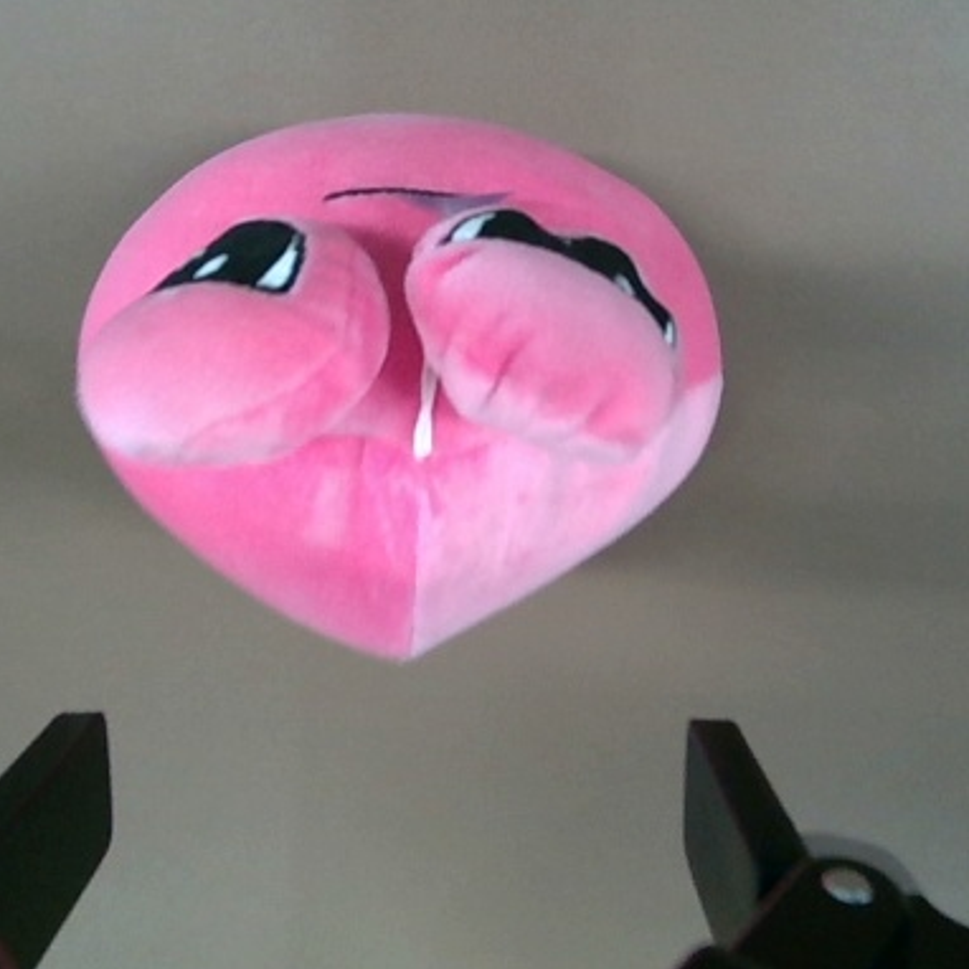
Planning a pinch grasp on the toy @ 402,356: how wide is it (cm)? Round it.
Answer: 16 centimetres
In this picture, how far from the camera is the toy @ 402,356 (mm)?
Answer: 200 millimetres
